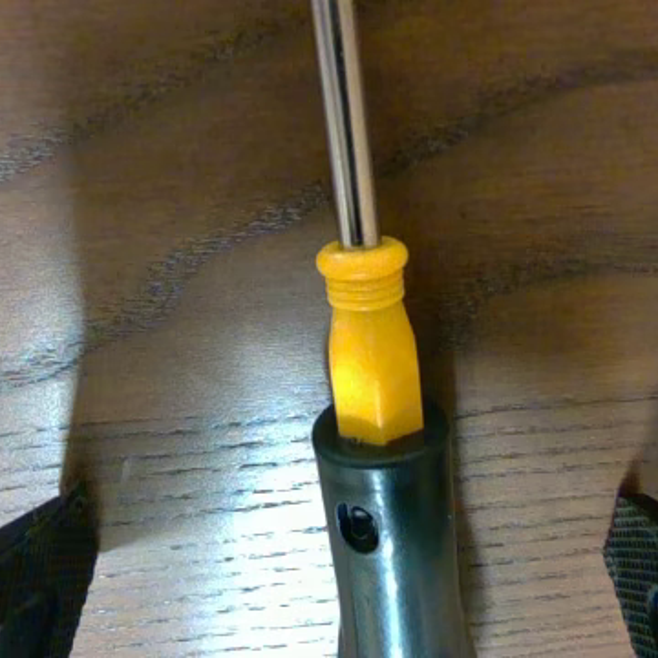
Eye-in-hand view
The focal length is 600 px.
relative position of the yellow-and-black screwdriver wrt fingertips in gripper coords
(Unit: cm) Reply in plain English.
0.5 cm right, 2.9 cm up and 1.1 cm back to reach the yellow-and-black screwdriver.
